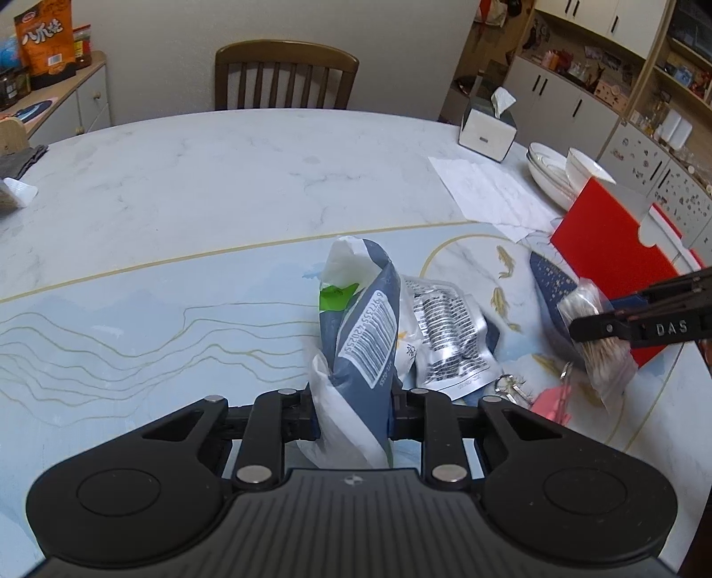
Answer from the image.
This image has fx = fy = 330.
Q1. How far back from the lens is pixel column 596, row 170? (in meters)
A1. 0.451 m.

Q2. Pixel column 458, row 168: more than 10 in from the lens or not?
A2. Yep.

